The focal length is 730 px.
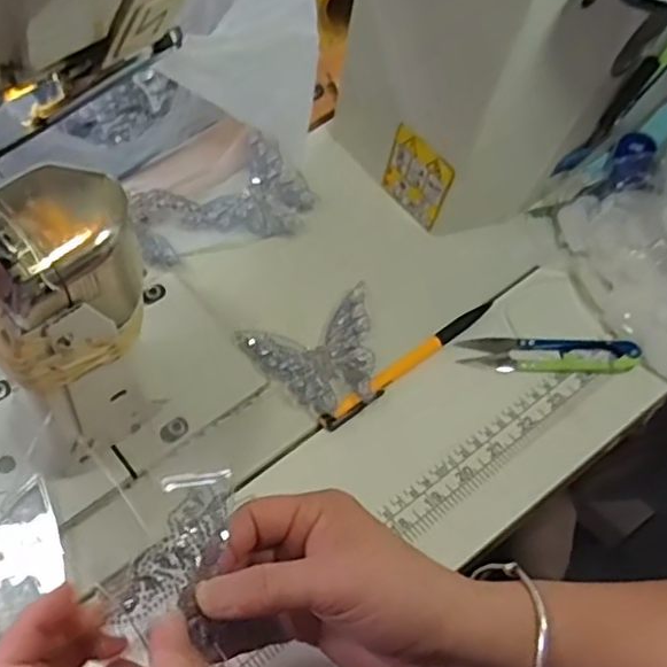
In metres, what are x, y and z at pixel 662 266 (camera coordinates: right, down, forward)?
(0.193, -0.036, 0.480)

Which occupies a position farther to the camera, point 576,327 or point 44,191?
point 576,327

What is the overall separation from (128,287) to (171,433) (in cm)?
11.9

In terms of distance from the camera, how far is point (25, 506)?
14.97 inches

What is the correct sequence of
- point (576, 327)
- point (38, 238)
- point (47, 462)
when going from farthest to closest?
point (576, 327), point (47, 462), point (38, 238)

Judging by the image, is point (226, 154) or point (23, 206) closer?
point (23, 206)

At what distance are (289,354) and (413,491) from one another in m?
0.11

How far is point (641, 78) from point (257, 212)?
23.7cm

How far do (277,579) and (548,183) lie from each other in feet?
1.15

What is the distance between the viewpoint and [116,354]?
0.33 m

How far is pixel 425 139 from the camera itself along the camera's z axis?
18.70 inches

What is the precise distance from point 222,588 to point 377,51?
329mm

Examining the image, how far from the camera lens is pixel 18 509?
0.38 metres

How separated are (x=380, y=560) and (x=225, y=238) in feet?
0.88

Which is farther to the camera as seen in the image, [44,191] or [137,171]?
[137,171]

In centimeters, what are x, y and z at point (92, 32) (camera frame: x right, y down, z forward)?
(-6.8, -8.3, 21.1)

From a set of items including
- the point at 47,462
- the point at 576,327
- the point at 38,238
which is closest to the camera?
the point at 38,238

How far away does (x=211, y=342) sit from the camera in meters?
0.46

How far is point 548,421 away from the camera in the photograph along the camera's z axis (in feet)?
1.49

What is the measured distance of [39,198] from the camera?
284 mm

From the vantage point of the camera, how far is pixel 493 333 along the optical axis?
1.623 feet

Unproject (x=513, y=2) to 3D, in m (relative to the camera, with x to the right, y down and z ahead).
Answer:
(0.079, -0.148, 0.377)

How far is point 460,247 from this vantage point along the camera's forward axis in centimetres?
52.4
